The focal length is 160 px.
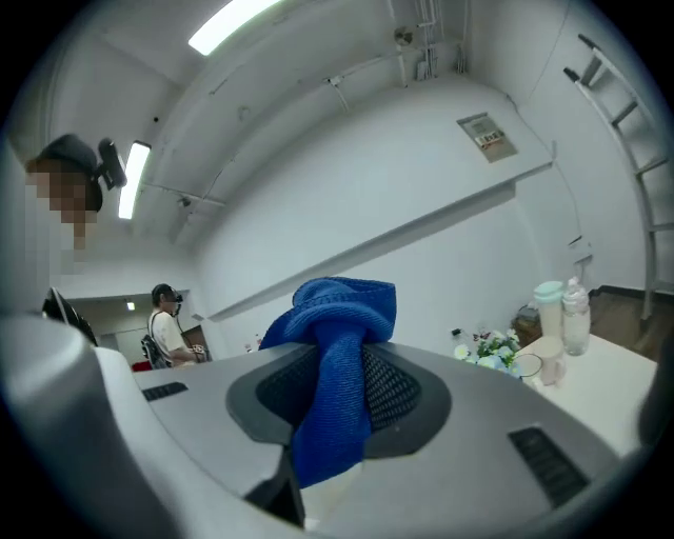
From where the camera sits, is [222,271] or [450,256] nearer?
[450,256]

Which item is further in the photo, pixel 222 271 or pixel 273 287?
pixel 222 271

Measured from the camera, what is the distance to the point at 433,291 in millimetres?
1289

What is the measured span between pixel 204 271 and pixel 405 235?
3.547 m

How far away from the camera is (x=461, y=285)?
46.70 inches

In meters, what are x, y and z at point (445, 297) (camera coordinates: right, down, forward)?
(0.938, 0.290, 1.242)

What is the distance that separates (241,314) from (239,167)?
216.6 centimetres

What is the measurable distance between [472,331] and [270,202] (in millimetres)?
2611

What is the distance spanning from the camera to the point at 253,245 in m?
1.978

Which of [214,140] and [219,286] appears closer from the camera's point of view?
[214,140]

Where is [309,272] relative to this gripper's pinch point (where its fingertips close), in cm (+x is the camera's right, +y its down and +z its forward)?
(-32.7, 2.9, 160.8)

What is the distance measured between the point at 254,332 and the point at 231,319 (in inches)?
24.40

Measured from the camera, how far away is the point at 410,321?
136.8 centimetres

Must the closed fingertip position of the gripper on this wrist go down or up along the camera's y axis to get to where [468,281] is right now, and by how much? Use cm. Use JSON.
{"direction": "down", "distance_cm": 9.5}

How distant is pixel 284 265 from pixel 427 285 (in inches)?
58.52

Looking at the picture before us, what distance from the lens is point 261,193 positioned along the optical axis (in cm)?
193.4

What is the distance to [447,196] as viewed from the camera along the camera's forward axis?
1111 millimetres

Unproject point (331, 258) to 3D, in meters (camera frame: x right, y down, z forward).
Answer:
(-0.083, -0.061, 1.546)

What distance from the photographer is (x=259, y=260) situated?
192.7cm

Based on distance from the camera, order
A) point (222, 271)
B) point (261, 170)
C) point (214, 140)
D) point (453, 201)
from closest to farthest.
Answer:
point (453, 201), point (214, 140), point (261, 170), point (222, 271)

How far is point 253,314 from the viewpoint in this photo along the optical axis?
6.892 feet

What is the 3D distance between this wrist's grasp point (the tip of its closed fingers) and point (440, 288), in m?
1.473

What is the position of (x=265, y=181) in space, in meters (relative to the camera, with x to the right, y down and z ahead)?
(-1.004, -1.131, 1.912)

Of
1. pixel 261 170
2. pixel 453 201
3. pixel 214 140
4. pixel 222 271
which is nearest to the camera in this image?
pixel 453 201

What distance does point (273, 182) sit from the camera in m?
1.854

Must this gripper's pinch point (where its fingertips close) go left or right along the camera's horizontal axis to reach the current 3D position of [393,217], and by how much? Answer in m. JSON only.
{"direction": "right", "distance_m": 0.464}

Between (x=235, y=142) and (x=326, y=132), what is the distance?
120.3 centimetres
